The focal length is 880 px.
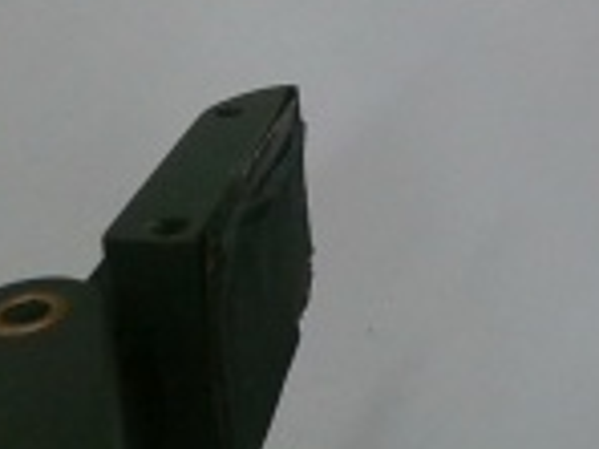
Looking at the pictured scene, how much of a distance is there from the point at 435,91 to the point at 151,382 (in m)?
0.14

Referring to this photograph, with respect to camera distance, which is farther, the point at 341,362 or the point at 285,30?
the point at 285,30

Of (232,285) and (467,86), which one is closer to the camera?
(232,285)

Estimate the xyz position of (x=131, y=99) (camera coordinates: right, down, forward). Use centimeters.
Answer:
(-3.5, -2.8, 20.2)

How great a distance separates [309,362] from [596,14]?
115 mm

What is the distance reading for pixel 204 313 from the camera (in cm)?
8.0

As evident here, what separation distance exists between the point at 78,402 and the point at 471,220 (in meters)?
0.14

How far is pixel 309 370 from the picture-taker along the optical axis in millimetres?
179

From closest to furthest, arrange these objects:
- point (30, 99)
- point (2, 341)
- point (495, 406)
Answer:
point (2, 341)
point (495, 406)
point (30, 99)

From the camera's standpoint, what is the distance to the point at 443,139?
0.20m

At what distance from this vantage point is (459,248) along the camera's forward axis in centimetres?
18.9

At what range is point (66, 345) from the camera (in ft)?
0.25

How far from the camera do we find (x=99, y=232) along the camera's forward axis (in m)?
0.19

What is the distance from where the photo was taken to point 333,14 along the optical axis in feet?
0.70

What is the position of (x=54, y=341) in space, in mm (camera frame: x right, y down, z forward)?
(-19, 9, 76)

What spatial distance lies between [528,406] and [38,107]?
12.1 cm

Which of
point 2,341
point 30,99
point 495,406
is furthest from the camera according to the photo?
point 30,99

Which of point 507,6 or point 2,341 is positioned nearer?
point 2,341

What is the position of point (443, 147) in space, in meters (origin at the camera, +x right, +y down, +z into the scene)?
(0.033, -0.018, 0.199)

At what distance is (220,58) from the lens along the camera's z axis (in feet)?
0.68

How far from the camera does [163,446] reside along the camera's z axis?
3.33 inches

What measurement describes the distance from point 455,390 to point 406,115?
0.211 feet

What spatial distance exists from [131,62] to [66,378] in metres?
0.14
